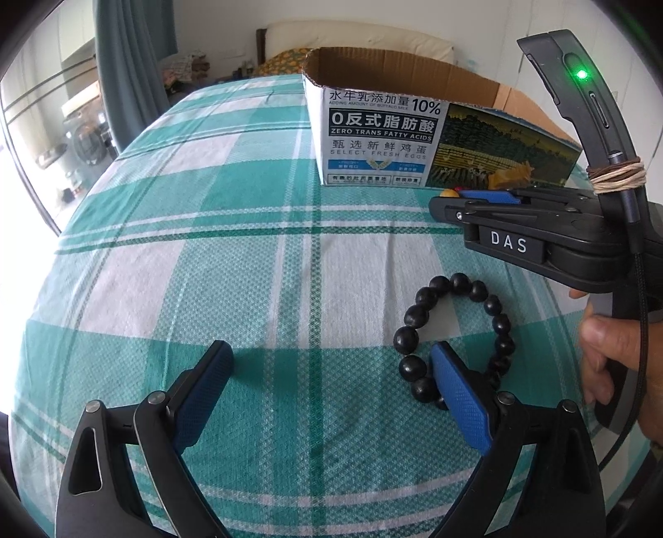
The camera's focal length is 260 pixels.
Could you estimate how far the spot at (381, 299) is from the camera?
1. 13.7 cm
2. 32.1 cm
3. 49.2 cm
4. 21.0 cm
1
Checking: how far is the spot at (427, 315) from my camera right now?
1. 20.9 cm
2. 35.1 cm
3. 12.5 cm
3
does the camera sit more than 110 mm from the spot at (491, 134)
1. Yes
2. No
1
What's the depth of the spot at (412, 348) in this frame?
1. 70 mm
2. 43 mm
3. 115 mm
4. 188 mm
3
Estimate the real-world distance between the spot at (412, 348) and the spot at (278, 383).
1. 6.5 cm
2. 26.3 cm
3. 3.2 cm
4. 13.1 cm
1
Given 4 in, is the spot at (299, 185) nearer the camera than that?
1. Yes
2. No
2
